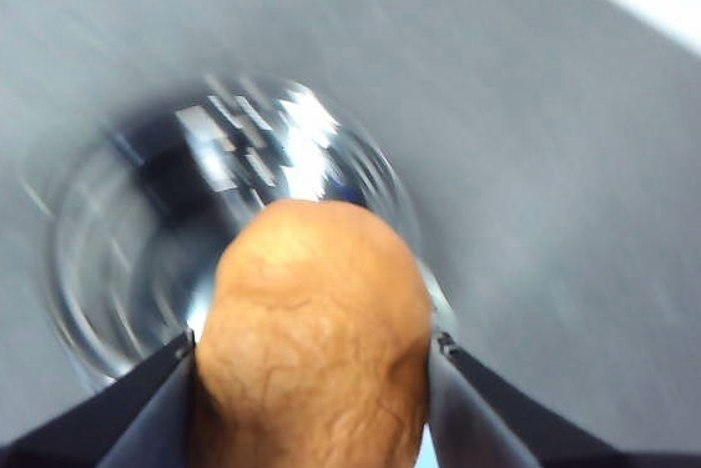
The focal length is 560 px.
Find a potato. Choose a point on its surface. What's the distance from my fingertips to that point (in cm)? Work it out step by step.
Where the fingertips would meet: pixel (311, 343), depth ~ 13.4 cm
Potato: pixel (311, 392), depth ~ 9.9 cm
Ahead = object depth - fingertip depth = 9.9 - 13.4 = -3.5 cm
Right of the fingertips ~ 0.0 cm
Down from the fingertips ~ 0.2 cm
Straight-line distance = sqrt(ahead**2 + right**2 + down**2) = sqrt((-3.5)**2 + 0.0**2 + 0.2**2) = 3.5 cm
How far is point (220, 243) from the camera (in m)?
0.456
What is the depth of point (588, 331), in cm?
47.4
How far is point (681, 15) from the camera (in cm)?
58.4
